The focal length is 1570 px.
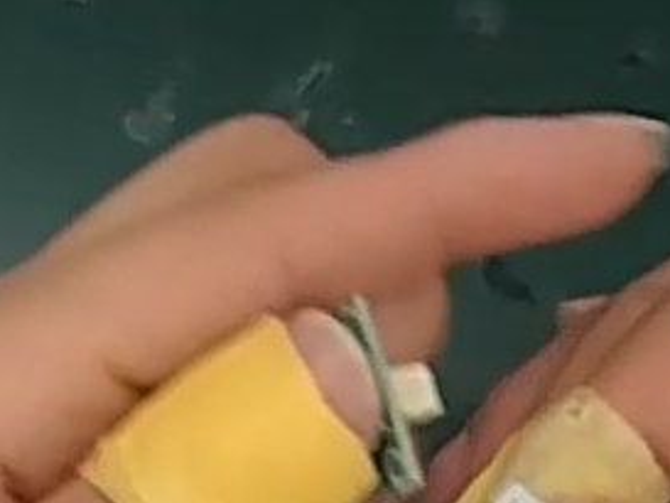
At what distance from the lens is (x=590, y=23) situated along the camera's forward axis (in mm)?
309

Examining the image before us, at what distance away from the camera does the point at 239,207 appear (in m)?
0.162

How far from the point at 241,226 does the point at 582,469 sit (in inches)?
1.64

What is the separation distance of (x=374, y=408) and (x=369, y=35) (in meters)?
0.159

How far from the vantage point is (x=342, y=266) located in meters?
0.161

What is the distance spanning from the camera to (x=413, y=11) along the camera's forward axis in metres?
0.303

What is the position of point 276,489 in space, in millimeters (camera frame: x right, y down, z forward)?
(-6, 22, 148)

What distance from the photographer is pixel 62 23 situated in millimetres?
294

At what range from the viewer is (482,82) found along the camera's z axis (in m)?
0.302

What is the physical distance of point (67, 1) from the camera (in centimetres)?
29.5

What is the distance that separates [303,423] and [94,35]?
162 millimetres

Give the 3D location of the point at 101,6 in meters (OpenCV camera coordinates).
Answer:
(-0.044, -0.047, 0.295)

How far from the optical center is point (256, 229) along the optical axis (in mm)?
161

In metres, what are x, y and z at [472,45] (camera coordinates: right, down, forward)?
(0.026, -0.039, 0.304)

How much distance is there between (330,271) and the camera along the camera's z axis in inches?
6.32
